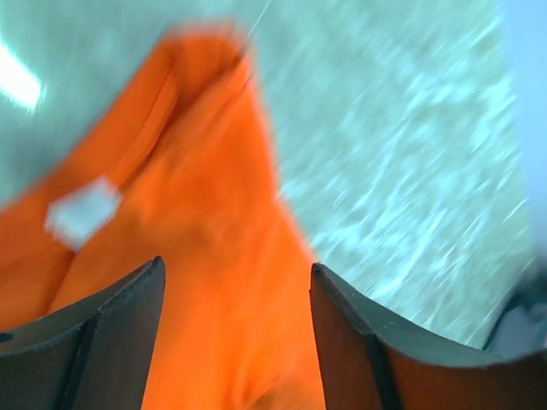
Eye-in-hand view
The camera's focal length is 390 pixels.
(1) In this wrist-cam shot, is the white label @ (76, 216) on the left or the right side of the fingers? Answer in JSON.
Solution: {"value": "left"}
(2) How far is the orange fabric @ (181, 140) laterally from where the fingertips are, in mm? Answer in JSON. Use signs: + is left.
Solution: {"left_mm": 33}
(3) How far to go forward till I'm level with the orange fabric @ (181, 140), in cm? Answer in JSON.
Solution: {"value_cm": 8.6}
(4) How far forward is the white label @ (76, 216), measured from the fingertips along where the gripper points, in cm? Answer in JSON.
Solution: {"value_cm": 3.8}
